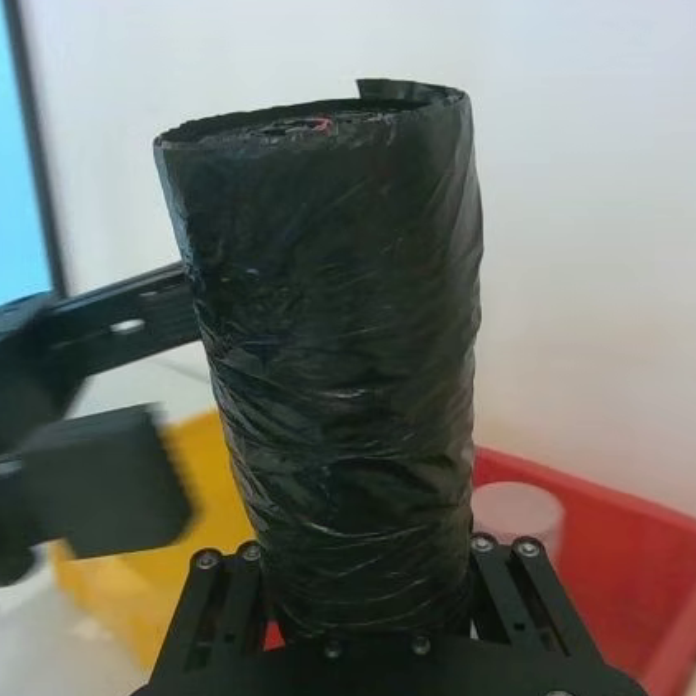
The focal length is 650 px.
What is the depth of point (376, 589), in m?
0.115
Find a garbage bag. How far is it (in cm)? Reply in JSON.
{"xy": [329, 216], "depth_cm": 8.1}
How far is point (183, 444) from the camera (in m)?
0.480
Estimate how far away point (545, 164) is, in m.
0.406
